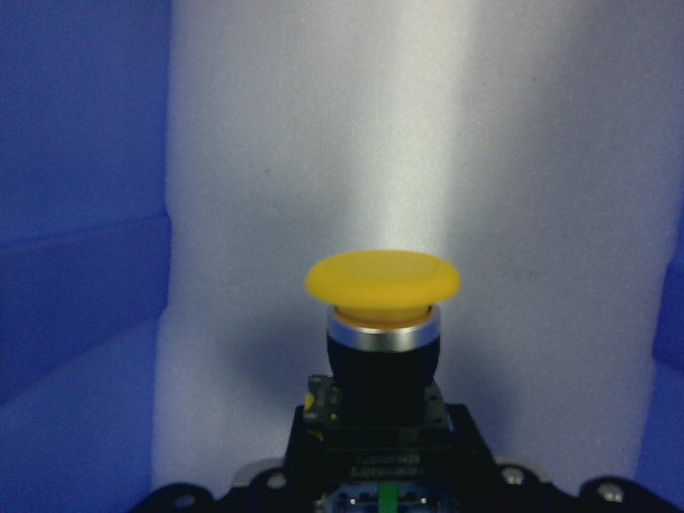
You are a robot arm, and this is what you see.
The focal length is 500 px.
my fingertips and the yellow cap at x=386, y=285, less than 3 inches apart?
Yes.

